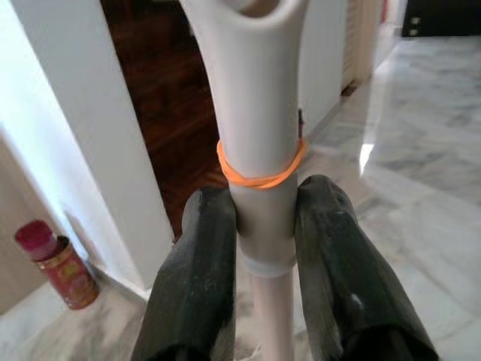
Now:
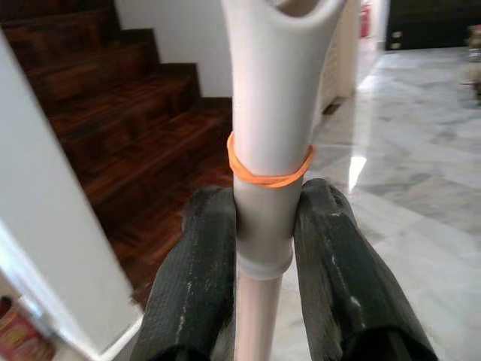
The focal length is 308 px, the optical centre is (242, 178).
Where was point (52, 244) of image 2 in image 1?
[117, 182]
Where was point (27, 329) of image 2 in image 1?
[79, 267]
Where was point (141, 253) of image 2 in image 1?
[178, 207]
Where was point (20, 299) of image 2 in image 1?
[71, 241]
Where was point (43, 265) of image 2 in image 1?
[108, 201]
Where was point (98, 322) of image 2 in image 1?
[146, 260]
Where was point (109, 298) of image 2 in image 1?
[155, 240]
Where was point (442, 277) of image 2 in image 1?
[453, 241]
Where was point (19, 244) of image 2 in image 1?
[92, 178]
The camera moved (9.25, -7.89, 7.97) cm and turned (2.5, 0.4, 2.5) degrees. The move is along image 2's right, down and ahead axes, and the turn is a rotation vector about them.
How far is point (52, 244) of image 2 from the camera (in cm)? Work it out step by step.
Match in image 1: (117, 182)
Lens distortion: small
Without the rotation = (117, 182) rotated by (-2.5, -0.4, -2.5) degrees = (115, 201)
Parallax in x = 115 - 52 = 63 px
Pixels from centre = 115 - 242 = -127 px
Depth = (focal length × move right - pixels from centre × move ahead) / parallax = (308 × 9.25 - (-127) × 7.97) / 63 = (2849 - (-1012.19)) / 63 = 3861.19 / 63 = 61.3 cm
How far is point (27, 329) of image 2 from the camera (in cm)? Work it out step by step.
Match in image 1: (79, 267)
Lens distortion: small
Without the rotation = (79, 267) rotated by (-2.5, -0.4, -2.5) degrees = (78, 289)
Parallax in x = 78 - 27 = 51 px
Pixels from centre = 78 - 242 = -164 px
Depth = (focal length × move right - pixels from centre × move ahead) / parallax = (308 × 9.25 - (-164) × 7.97) / 51 = (2849 - (-1307.08)) / 51 = 4156.08 / 51 = 81.5 cm
